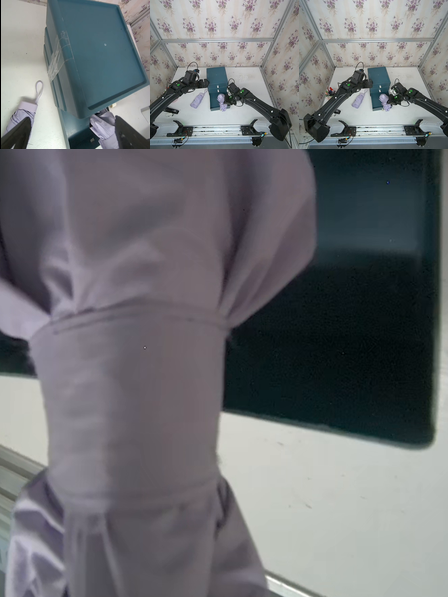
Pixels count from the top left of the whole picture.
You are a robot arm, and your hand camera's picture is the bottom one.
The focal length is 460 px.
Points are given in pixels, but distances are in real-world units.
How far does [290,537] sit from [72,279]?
0.724ft

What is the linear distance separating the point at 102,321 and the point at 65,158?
0.024 metres

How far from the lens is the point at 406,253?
183mm

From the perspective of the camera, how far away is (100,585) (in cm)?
6.4

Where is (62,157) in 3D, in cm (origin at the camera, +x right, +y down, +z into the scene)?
(-2.5, -3.1, 6.4)

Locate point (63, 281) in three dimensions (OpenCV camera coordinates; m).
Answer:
(-0.025, -0.013, 0.066)

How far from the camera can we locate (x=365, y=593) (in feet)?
0.843

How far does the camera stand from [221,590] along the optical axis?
0.272 ft

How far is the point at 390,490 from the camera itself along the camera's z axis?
0.229 metres

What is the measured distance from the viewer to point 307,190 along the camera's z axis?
86 mm

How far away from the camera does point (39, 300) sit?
0.070 m

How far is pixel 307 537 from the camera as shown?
256mm

